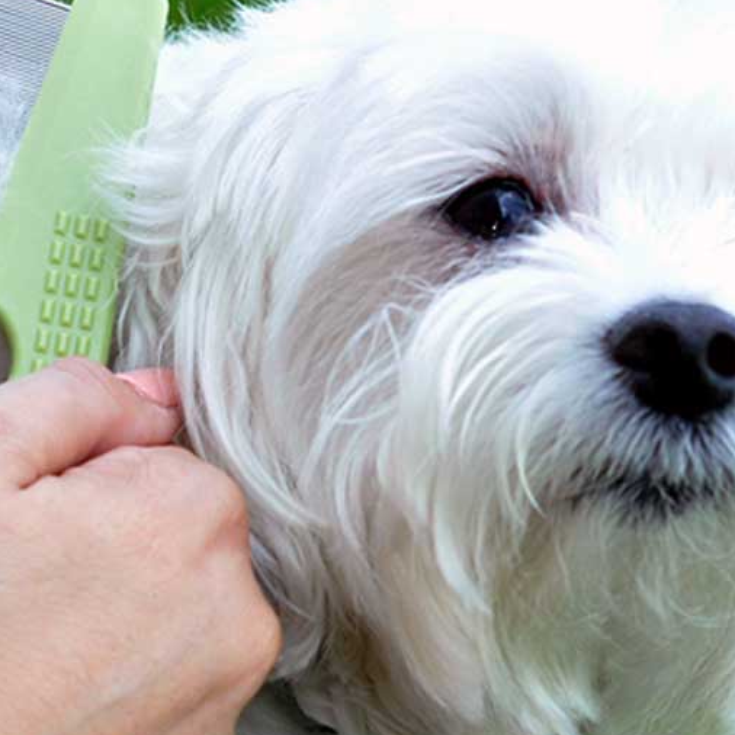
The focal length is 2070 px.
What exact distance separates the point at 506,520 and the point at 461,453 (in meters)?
0.06

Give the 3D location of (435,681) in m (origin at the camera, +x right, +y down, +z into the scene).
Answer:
(0.04, 0.20, 1.30)

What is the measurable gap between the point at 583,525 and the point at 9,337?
1.22 ft

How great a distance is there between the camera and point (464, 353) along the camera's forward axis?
120cm

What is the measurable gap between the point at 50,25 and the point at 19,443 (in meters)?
0.40

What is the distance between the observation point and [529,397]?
1186mm

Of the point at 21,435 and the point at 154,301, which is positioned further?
the point at 154,301

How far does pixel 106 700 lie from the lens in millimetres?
1108

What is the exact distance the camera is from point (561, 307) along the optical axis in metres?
1.21

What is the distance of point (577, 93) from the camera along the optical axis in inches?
49.9

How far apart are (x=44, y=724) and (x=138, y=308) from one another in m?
0.36

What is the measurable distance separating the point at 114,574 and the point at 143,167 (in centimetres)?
33

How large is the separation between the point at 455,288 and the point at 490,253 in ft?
0.21

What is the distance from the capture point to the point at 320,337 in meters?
1.32

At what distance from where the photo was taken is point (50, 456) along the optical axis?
1.15m

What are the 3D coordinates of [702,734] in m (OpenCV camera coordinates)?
(0.23, 0.25, 1.42)

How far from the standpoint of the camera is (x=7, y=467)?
1112 millimetres

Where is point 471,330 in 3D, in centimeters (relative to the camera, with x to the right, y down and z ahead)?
(6, -2, 119)

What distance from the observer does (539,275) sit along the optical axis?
1.23m
